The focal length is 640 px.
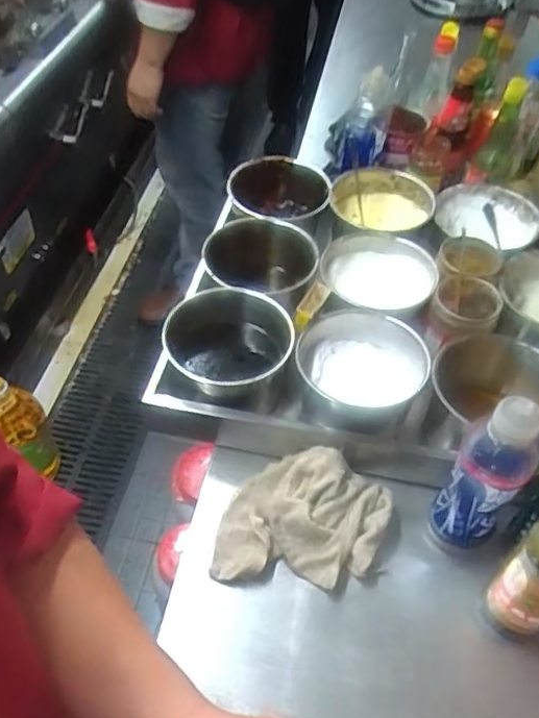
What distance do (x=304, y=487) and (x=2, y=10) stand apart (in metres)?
1.493

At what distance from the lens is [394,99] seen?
1210 millimetres

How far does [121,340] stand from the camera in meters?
2.048

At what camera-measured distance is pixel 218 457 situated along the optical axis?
0.808m

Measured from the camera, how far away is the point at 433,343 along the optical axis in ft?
2.734

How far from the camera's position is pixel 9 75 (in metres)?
1.509

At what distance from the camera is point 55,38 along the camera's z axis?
1.628 metres

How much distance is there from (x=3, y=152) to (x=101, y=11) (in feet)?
2.070

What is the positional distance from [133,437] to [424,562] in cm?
122.5

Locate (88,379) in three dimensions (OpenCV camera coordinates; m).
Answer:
(-0.546, 0.063, 1.907)

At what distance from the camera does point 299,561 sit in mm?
698

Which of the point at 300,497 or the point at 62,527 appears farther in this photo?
the point at 300,497

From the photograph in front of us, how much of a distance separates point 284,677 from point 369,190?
751 millimetres

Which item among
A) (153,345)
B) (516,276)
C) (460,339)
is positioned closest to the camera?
(460,339)

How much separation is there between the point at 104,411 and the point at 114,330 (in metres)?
0.320

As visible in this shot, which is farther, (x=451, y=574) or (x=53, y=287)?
(x=53, y=287)

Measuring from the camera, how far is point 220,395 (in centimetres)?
79.4

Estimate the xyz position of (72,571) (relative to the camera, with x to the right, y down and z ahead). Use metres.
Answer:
(-0.132, 0.143, 0.424)

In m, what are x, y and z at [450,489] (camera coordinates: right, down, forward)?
(0.188, 0.136, 0.668)

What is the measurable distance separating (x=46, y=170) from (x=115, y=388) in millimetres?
643

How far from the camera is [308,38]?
2546mm

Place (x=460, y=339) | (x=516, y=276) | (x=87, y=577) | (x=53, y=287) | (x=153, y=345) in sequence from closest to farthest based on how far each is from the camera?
1. (x=87, y=577)
2. (x=460, y=339)
3. (x=516, y=276)
4. (x=53, y=287)
5. (x=153, y=345)
